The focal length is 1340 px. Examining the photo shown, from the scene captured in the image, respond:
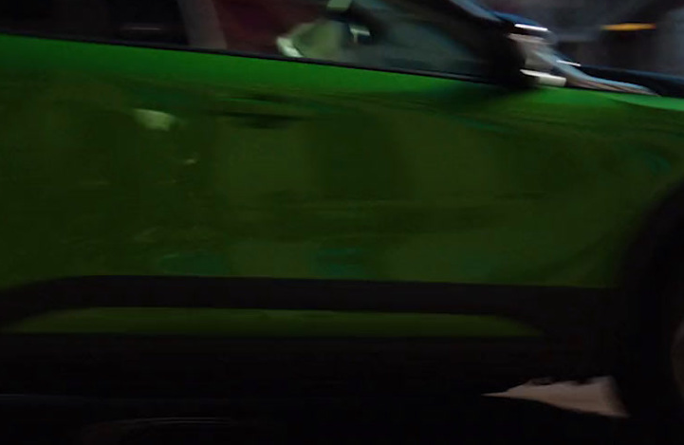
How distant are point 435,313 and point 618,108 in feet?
2.84

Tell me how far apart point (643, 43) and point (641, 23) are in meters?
0.42

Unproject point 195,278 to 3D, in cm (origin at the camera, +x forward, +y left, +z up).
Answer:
(366, 40, -15)

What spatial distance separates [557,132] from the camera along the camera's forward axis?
4.03m

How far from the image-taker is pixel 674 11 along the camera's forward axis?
27.8 meters

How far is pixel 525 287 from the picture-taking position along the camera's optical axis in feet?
12.9

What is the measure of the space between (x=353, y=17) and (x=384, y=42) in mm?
124

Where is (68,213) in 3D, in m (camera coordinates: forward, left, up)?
(3.59, 0.74, 0.02)

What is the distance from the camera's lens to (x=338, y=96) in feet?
12.6

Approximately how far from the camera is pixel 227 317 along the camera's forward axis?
3.69 meters

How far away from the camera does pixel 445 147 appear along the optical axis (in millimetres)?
3915

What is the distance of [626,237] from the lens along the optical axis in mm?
4055

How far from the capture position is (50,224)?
3.57 meters

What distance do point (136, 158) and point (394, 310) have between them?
845 millimetres

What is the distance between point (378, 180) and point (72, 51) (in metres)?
0.94

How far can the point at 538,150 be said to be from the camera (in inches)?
158

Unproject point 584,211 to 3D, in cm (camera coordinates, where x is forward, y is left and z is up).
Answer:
(402, -71, 4)

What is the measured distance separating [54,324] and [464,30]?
4.99 feet
